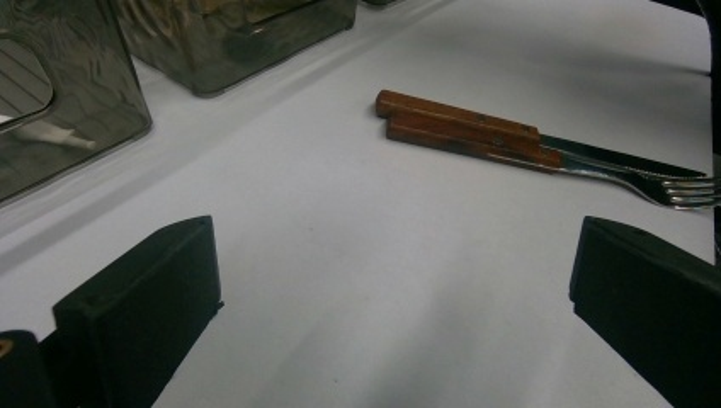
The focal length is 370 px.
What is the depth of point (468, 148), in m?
0.203
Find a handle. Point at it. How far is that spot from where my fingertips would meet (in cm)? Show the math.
Where the fingertips would meet: at (392, 228), depth ≈ 11.4 cm
Handle: at (422, 131), depth ≈ 20.3 cm
Forward = object depth − fingertip depth = 20.3 − 11.4 = 8.9 cm
Right of the fingertips ≈ 2.4 cm
Down from the fingertips ≈ -4.7 cm
Total distance = √(forward² + right² + down²) = √(8.9² + 2.4² + (-4.7)²) = 10.3 cm
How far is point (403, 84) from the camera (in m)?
0.250
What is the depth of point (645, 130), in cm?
25.2
